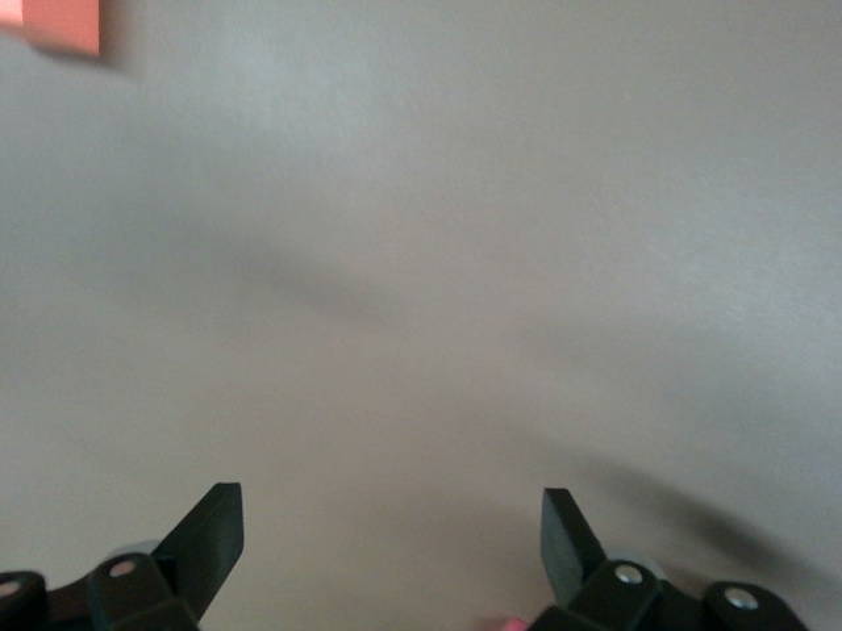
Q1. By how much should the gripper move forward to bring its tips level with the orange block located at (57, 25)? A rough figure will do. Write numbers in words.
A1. Eight inches

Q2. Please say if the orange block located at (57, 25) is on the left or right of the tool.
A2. Left

